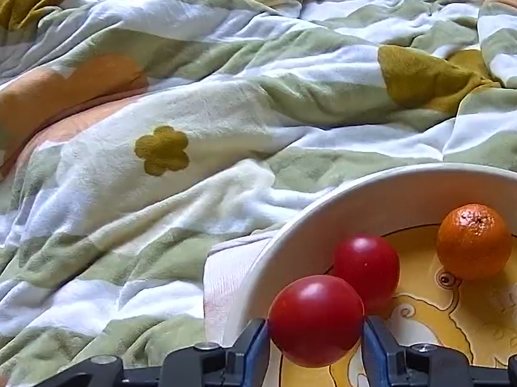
Seen from the camera, which direction should I sweep my arm to get from the cherry tomato at column 314, row 317 over to the orange at column 472, row 238: right or left? right
To pass between the orange at column 472, row 238 and the cherry tomato at column 314, row 317 without going around either, which side of the orange at column 472, row 238 should the fingers skim past, left or right? left
If the camera focused exactly on the orange at column 472, row 238, would the cherry tomato at column 314, row 317 be blurred because it lies in front of the focus or behind the focus? in front of the focus
In a coordinate system for this image where y increases upward, would the cherry tomato at column 314, row 317 get a higher y value than the orange at column 472, row 238? no
